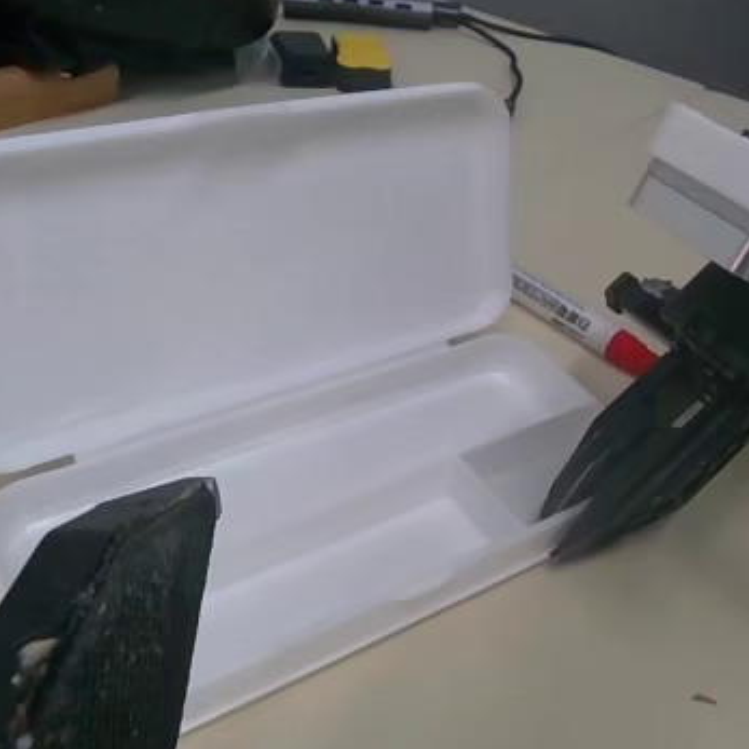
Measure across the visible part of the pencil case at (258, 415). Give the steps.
Physical size: about 15.8 cm
Endpoints: (166, 118), (333, 658)
Apparent size = sqrt((333 - 166)^2 + (658 - 118)^2) = 565 px
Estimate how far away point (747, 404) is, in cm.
23.9
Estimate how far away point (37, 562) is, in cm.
7.3
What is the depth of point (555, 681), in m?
0.24
